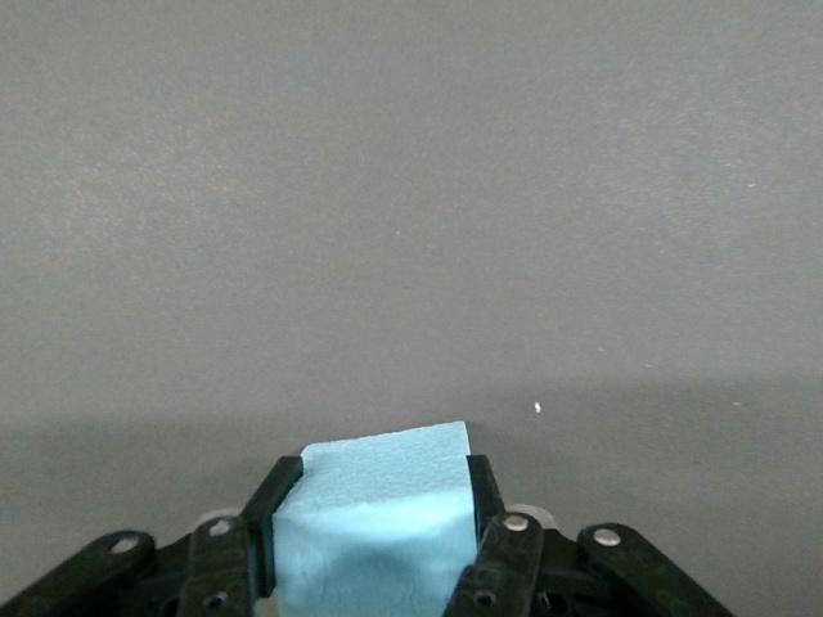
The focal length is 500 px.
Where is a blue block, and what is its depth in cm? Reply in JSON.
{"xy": [373, 514], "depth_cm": 12.4}
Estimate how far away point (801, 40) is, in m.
0.17
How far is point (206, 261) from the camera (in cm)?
17.6
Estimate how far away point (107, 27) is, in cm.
17.4
